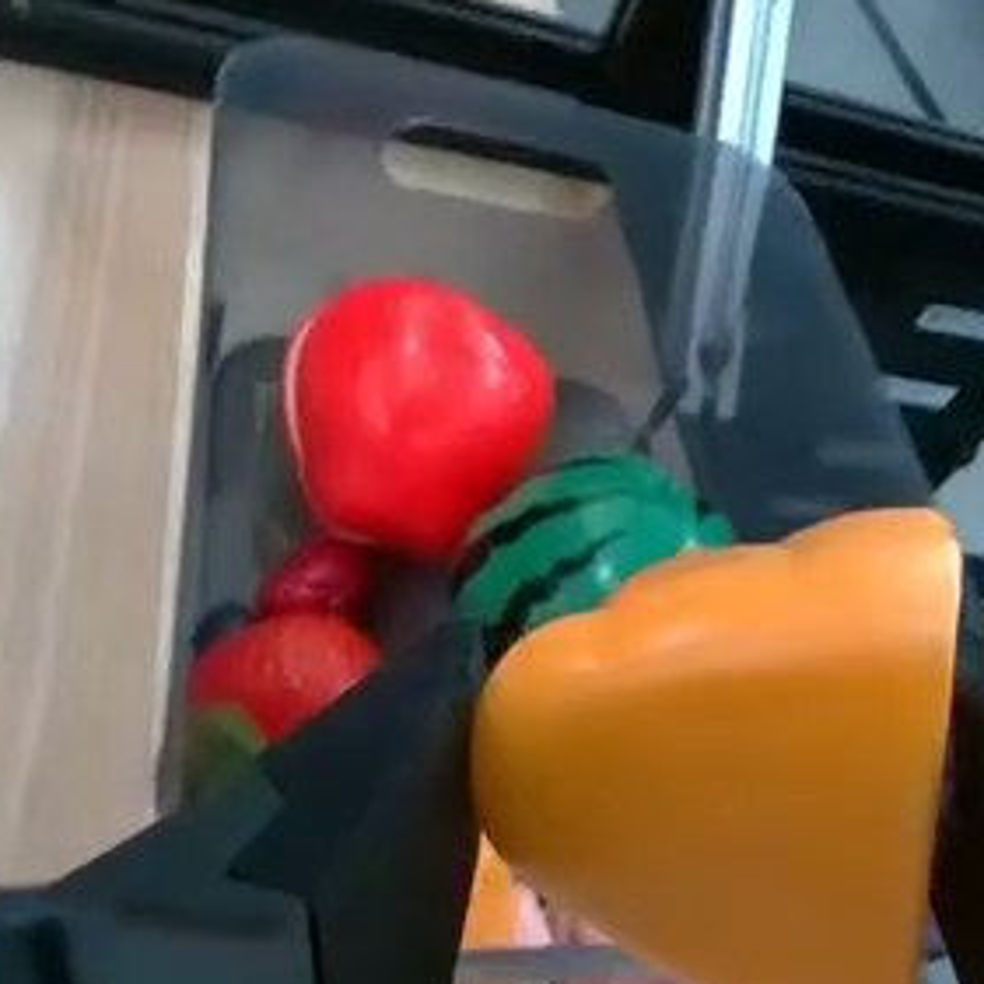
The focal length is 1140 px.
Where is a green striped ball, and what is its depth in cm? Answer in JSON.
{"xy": [572, 530], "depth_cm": 20.3}
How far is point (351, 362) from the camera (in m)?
0.23
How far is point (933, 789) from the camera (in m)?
0.09
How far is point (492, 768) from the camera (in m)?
0.09
